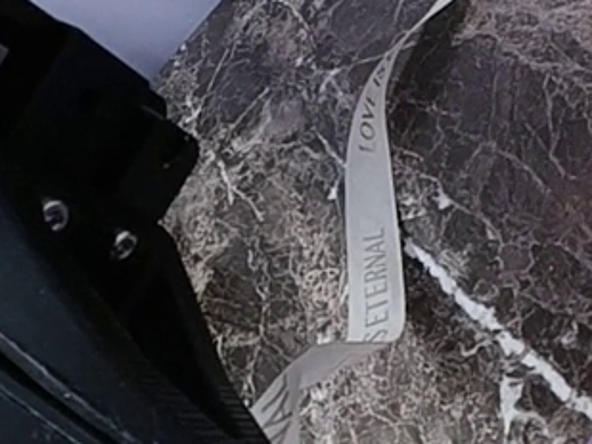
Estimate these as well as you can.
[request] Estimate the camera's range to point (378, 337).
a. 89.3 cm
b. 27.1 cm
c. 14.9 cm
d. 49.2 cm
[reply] b
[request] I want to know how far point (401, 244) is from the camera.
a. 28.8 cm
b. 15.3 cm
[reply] a
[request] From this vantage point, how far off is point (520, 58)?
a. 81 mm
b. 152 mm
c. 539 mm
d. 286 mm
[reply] d
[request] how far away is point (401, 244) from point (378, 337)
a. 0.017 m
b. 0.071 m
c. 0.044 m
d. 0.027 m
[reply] c
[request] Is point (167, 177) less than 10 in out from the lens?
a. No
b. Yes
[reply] b
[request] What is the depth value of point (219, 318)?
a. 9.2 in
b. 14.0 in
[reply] b
